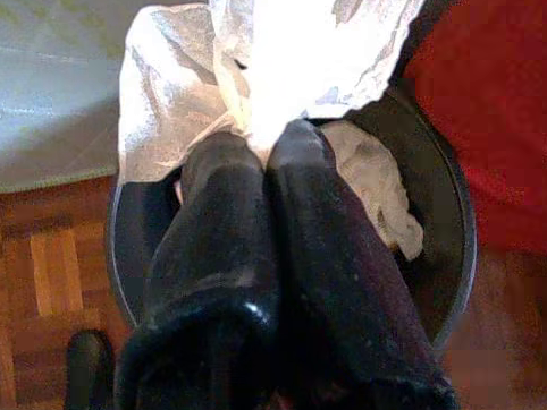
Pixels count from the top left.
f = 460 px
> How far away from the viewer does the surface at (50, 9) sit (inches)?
10.7 in
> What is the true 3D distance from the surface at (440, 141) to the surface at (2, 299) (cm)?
69.2 cm
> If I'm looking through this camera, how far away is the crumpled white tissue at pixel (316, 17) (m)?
0.090 m
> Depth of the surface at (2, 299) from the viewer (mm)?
712 mm
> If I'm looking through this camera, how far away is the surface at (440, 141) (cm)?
35.4 cm
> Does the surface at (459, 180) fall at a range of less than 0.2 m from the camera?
Nope
